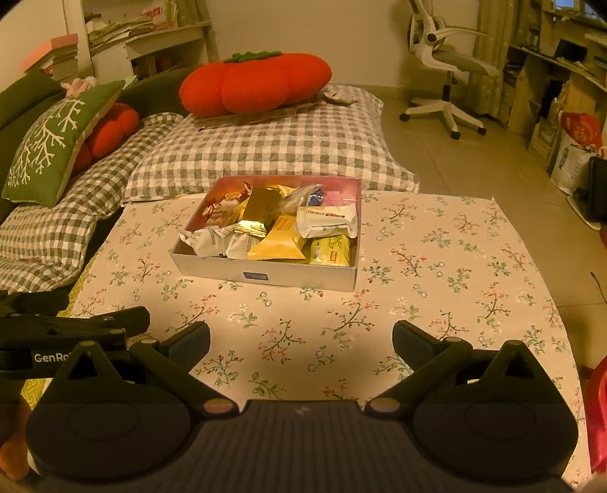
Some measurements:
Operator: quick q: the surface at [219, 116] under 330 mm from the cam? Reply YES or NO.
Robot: NO
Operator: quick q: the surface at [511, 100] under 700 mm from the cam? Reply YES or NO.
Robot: NO
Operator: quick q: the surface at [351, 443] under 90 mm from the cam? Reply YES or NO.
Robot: YES
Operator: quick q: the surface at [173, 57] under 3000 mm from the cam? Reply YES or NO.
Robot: YES
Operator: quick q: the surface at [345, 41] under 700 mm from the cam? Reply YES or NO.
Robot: NO
